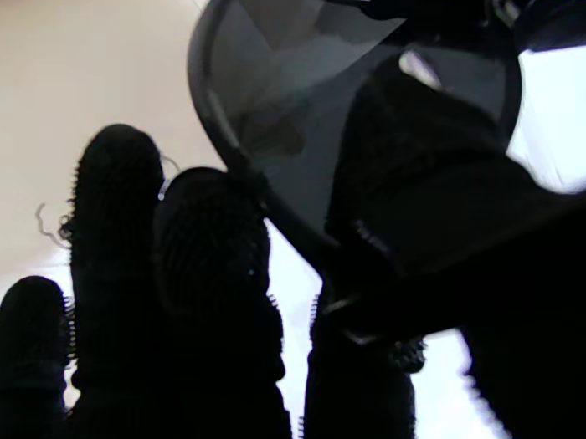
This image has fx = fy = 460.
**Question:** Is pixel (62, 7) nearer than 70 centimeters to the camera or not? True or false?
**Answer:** true

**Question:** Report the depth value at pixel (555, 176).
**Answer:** 64.9 centimeters

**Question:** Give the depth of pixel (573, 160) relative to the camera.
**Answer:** 66.8 centimeters

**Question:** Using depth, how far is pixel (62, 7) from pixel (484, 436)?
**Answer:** 65.8 centimeters

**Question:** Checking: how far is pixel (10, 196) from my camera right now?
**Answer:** 33.1 centimeters

